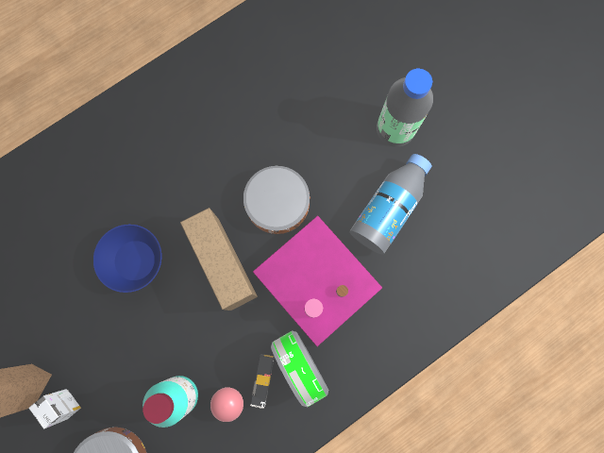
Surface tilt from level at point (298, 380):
11°
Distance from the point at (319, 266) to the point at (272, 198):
105 millimeters
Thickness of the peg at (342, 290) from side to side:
14 millimeters
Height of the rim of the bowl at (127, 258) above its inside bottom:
28 millimeters
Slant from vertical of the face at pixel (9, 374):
0°
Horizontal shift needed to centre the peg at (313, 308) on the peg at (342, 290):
42 millimeters
